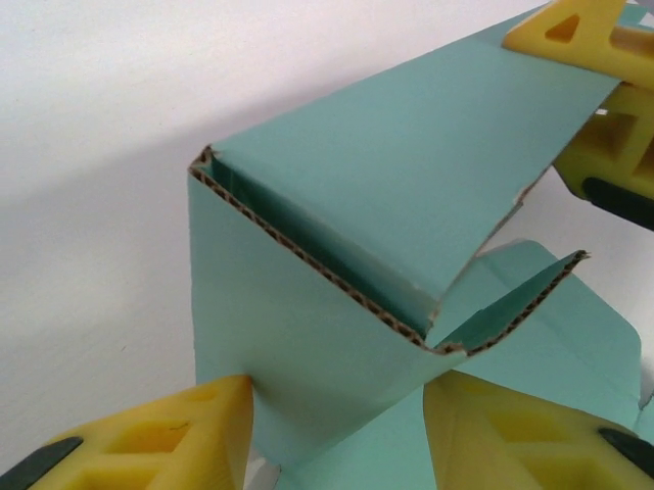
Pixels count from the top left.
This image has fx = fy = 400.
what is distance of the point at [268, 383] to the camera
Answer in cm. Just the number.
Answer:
9.1
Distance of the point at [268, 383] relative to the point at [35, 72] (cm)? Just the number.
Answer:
17.9
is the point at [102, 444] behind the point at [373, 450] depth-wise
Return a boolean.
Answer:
false
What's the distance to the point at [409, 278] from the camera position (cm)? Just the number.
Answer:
5.3
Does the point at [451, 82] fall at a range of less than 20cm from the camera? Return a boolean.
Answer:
true
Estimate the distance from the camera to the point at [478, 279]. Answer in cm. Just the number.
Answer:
20.8
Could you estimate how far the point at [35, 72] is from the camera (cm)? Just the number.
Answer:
17.6
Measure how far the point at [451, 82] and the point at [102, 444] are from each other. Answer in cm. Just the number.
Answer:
9.0
